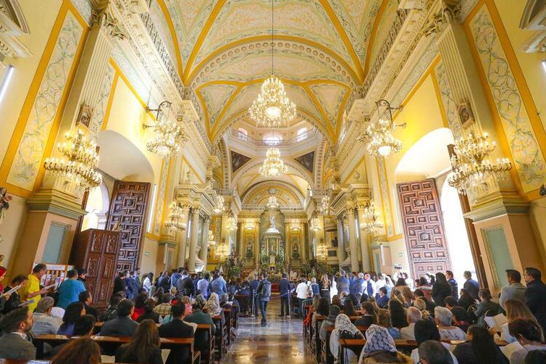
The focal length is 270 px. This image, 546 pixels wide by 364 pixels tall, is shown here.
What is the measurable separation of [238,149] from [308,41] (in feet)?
34.8

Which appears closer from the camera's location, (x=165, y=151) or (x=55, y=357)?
(x=55, y=357)

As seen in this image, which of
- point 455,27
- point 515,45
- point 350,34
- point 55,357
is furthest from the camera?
point 350,34

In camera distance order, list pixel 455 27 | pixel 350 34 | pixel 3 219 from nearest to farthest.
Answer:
pixel 3 219 < pixel 455 27 < pixel 350 34

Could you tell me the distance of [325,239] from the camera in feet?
57.1

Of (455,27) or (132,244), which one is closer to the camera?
(455,27)

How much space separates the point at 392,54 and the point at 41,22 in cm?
756

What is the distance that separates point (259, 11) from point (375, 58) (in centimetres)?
420

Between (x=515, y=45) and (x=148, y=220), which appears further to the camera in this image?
(x=148, y=220)

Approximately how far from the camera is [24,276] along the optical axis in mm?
3272

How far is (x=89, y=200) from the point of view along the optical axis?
33.1ft

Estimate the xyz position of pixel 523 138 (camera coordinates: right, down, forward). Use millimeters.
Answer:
(3665, -639, 4062)

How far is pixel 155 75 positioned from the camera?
7.91 meters

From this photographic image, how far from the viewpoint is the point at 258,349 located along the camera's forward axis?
4.94 metres

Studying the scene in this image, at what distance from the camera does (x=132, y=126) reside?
692cm

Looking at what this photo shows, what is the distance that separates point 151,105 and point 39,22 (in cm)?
381

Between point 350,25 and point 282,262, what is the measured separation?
61.5 feet

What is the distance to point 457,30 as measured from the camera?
5.19 m

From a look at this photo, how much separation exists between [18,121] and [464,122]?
23.2 feet

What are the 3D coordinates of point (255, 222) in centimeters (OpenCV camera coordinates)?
(-164, 383, 2565)

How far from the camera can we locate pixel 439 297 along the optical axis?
14.7 feet

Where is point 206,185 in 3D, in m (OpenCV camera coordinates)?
(-2.80, 0.15, 11.38)

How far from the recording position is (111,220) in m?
7.68
